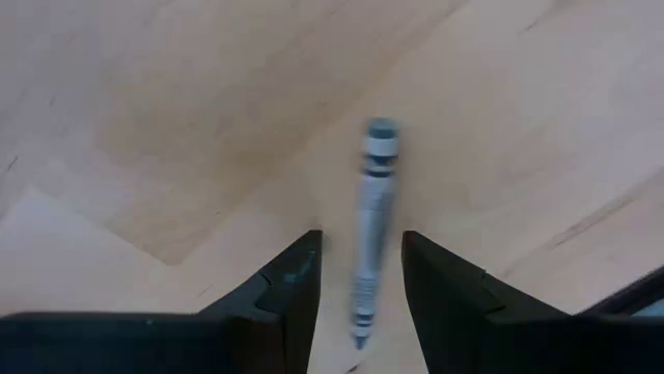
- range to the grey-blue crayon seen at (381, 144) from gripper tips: 3.7 cm
